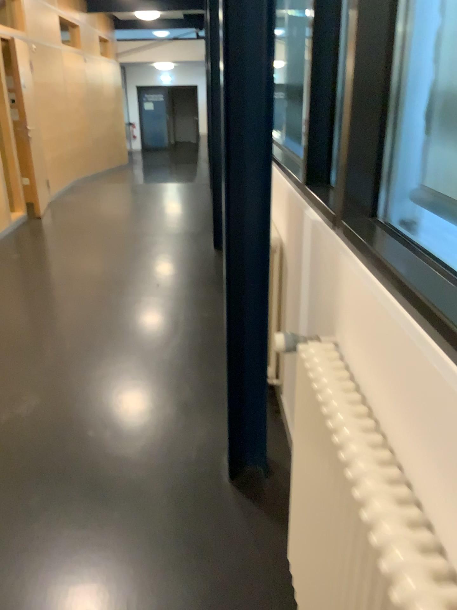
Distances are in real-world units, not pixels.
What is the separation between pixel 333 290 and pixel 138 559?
3.64 ft

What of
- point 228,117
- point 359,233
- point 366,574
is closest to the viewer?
point 366,574

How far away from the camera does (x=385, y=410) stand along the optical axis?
3.27 ft

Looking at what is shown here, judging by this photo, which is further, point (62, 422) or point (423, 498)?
point (62, 422)

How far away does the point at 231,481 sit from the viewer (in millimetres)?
2057

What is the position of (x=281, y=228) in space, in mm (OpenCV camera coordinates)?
(187, -244, 1792)

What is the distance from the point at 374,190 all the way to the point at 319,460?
70 cm

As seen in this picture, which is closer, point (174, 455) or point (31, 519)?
point (31, 519)

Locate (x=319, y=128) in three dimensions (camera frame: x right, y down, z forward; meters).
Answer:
(0.33, -0.60, 1.81)

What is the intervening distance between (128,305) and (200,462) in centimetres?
183

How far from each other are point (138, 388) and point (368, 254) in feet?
6.03

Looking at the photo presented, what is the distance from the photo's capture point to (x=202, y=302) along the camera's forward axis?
376 cm

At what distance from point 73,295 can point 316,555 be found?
3184 mm

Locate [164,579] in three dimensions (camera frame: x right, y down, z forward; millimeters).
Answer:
(-204, 902, 1642)

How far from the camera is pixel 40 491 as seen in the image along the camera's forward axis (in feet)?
6.65

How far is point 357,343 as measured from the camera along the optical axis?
1.18m

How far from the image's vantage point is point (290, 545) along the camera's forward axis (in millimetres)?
1424

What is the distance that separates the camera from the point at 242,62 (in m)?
1.52

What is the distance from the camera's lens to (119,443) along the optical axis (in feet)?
7.51

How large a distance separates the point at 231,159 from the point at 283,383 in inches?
39.0

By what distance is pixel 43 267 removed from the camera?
461cm

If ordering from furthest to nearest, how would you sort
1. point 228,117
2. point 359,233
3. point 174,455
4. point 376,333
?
1. point 174,455
2. point 228,117
3. point 359,233
4. point 376,333

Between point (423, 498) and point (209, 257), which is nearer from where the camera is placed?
point (423, 498)
